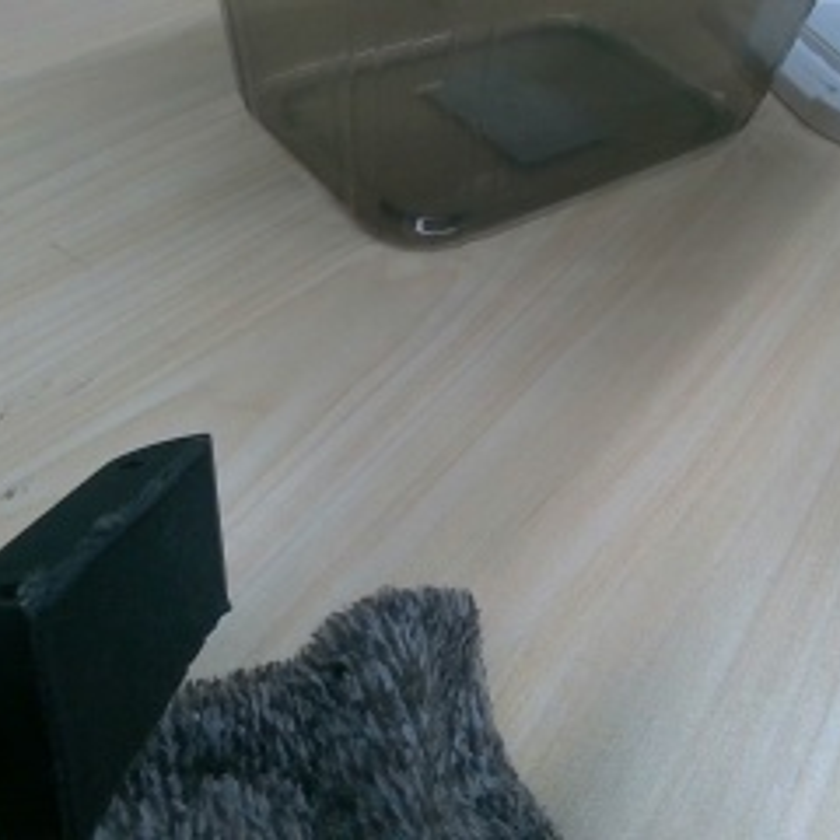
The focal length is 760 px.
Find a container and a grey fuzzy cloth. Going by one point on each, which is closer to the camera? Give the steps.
Container: at (463, 110), depth ≈ 21.7 cm
Grey fuzzy cloth: at (334, 743), depth ≈ 12.9 cm
Compare the depths: 12.9 < 21.7
Closer: grey fuzzy cloth
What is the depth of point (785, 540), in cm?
19.7
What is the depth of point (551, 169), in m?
0.257
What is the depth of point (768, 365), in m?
0.239
